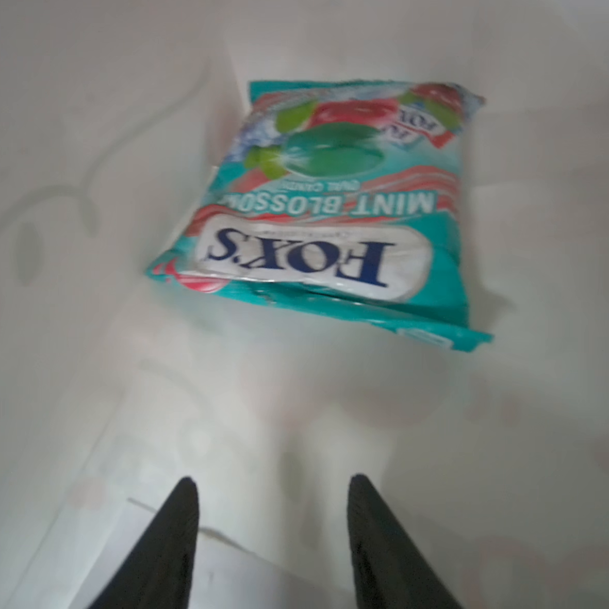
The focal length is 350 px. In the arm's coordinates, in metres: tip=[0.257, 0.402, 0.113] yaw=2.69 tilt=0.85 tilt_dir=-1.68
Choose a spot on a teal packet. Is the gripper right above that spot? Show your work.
Teal packet: at (324, 229)
Spot straight below the gripper: (331, 462)
Offset right in the picture ≈ 0.011 m (measured parallel to the ground, though from here the point appears left of the landing spot)
Offset up in the picture ≈ 0.095 m
Picture right, in the arm's axes = (cos(yaw), sin(yaw)) = (cos(2.69), sin(2.69)) = (-0.900, 0.436)
Picture up, in the arm's axes = (-sin(yaw), cos(yaw)) = (-0.436, -0.900)
Move = offset right × picture right + offset up × picture up = 0.011 × (-0.900, 0.436) + 0.095 × (-0.436, -0.900) = (-0.051, -0.081) m
New position = tip + move = (0.257, 0.402) + (-0.051, -0.081) = (0.206, 0.321) m
Distance to move = √((-0.051)² + (-0.081)²) = 0.096 m
Lined up (within 0.02 m)? 0.096 ≥ 0.02, so no
